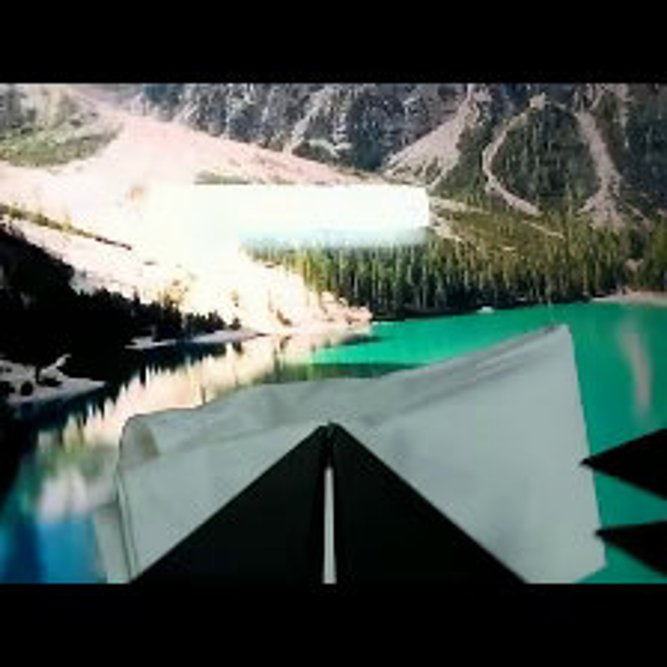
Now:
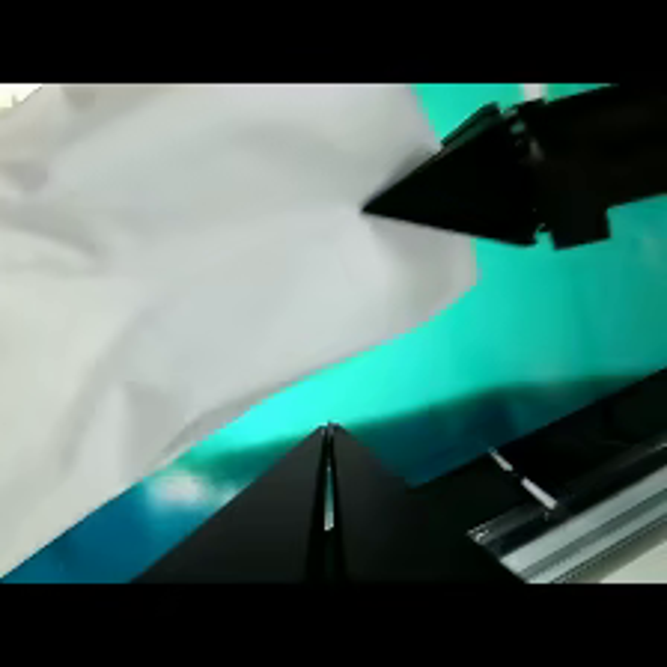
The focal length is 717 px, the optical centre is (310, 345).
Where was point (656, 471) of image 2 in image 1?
out of view
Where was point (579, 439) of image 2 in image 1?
out of view
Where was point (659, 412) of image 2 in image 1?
out of view
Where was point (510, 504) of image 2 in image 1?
out of view
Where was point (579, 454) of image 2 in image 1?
out of view
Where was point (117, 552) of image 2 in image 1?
out of view
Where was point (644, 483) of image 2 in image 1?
out of view
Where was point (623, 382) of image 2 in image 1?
out of view
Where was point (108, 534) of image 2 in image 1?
out of view
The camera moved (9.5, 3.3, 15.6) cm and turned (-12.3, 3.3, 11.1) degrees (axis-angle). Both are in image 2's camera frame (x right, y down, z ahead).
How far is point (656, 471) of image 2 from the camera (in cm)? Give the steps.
Match in image 1: out of view, so can't triangulate
Depth by eye ~ 49.4 cm
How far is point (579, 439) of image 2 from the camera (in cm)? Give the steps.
Match in image 1: out of view, so can't triangulate
Depth by eye ~ 47.2 cm
